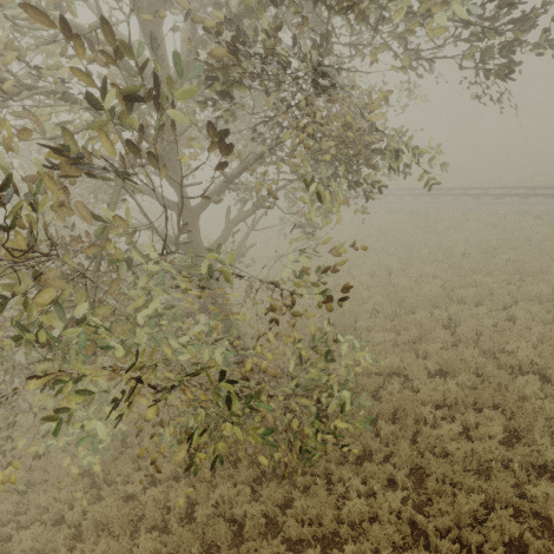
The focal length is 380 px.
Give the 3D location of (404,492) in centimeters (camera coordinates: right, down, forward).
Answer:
(240, 405, 662)

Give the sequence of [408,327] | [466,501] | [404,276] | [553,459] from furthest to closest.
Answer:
[404,276] → [408,327] → [553,459] → [466,501]

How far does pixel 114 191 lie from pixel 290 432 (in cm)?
436

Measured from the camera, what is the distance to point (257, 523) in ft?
22.9

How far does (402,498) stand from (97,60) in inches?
328

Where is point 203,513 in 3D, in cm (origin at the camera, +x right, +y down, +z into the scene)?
(-149, 478, 721)

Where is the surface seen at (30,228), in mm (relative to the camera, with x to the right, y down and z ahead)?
(-1822, -342, 2915)

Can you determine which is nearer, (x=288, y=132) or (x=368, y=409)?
(x=288, y=132)

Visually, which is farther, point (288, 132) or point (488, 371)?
point (488, 371)

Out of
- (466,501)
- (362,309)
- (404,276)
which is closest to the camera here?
(466,501)

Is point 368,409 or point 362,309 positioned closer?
point 368,409

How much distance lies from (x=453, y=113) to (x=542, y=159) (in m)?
21.2

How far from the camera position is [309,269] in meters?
4.43

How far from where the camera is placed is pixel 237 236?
25.2 meters

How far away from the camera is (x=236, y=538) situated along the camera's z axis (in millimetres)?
6947

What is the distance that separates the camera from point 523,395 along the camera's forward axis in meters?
8.62

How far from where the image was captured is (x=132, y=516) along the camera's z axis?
24.6ft

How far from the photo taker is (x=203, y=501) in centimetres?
717

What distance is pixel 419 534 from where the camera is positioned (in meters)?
6.35

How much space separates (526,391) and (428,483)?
3568mm

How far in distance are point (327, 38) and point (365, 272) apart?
12765 millimetres
